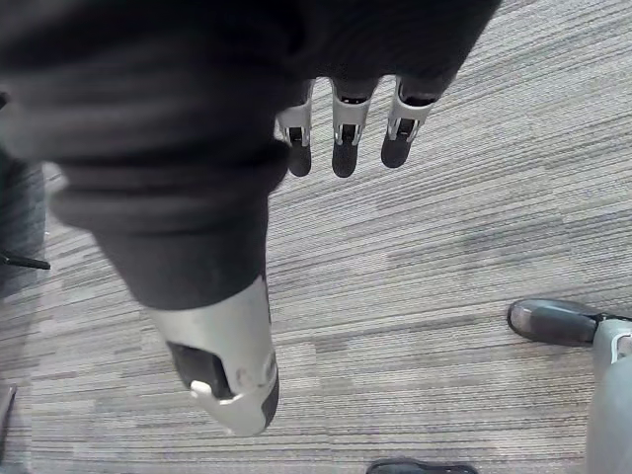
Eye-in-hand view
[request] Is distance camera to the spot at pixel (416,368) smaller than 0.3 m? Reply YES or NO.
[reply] NO.
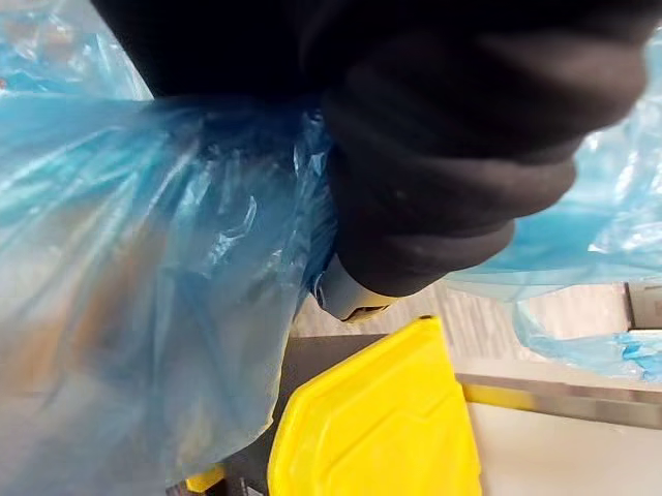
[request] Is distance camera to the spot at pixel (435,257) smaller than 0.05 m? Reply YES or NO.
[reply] NO.
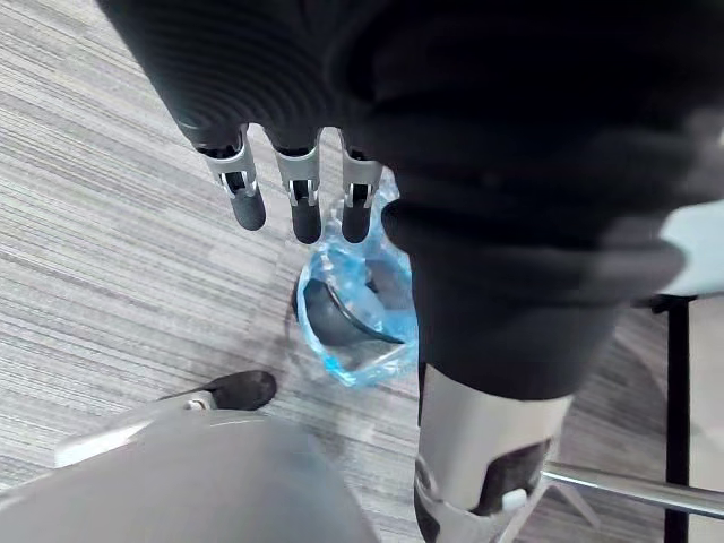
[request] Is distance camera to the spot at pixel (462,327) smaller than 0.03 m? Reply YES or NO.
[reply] NO.
